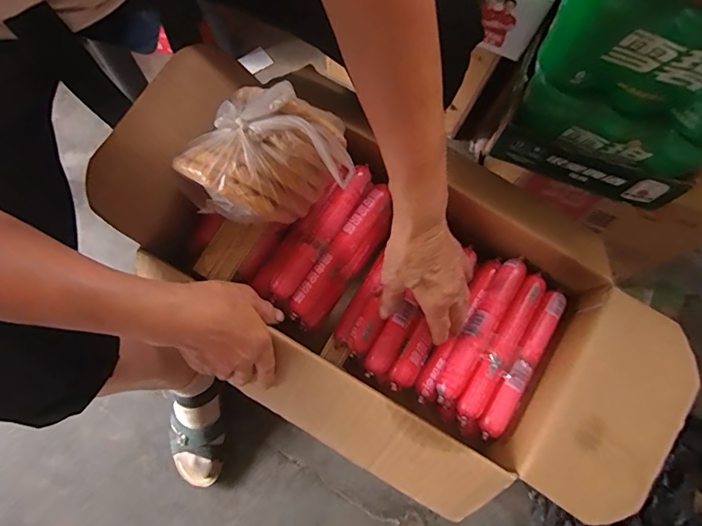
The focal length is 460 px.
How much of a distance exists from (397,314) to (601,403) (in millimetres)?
198

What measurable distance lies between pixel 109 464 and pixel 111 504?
0.181ft

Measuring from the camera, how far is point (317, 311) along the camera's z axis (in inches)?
18.87

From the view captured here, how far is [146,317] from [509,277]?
356mm

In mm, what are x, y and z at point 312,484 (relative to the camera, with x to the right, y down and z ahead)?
(-60, 339, 707)

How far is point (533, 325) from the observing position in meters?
0.48

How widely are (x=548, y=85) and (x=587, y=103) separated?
0.04 metres

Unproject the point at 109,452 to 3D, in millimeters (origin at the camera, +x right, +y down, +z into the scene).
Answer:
(-372, 291, 695)

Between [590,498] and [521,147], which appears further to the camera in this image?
[521,147]

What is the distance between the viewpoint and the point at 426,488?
1.466ft

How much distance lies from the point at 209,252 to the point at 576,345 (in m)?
0.37

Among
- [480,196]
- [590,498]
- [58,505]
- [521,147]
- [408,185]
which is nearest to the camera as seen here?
[408,185]

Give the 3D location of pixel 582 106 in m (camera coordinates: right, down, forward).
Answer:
(0.234, -0.160, 0.484)

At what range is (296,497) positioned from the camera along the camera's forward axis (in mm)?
701

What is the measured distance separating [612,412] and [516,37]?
0.45 meters

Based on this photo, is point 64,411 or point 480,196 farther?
point 480,196

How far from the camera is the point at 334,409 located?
0.45 meters

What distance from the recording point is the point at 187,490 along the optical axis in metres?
0.68

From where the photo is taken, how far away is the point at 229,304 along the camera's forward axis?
37.2cm

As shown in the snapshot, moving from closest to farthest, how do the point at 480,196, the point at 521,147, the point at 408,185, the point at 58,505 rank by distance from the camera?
the point at 408,185
the point at 480,196
the point at 521,147
the point at 58,505

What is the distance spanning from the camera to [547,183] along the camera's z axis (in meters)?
0.64

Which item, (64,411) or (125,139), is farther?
(125,139)

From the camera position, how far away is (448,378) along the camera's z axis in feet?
1.51
